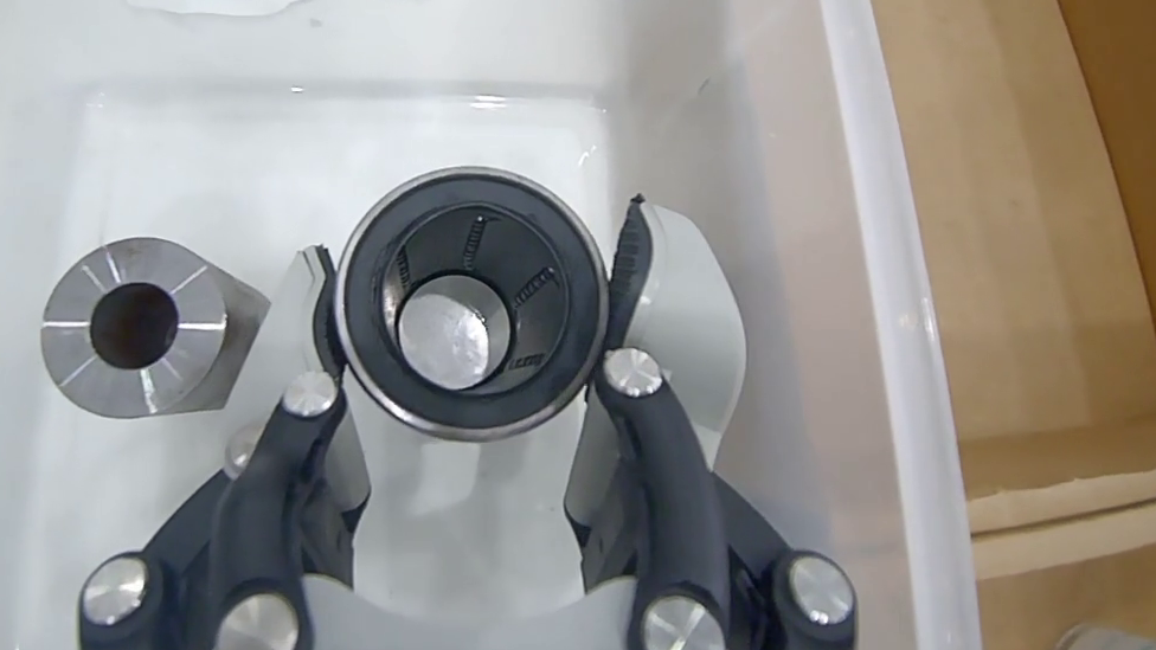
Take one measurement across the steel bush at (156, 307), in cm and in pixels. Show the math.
True span: about 3.7 cm
Edge pixels: (108, 415), (183, 248)
Span in pixels = sqrt((183 - 108)^2 + (415 - 248)^2) = 183 px
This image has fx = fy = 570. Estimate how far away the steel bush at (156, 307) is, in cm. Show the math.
Distance from the camera = focal length * true span / span in pixels = 570 * 3.7 / 183 = 11.5 cm
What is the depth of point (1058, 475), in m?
0.121
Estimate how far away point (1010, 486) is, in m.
0.116
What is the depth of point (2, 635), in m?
0.142
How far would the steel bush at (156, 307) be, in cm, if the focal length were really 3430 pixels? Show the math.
Distance from the camera = focal length * true span / span in pixels = 3430 * 3.7 / 183 = 69.3 cm
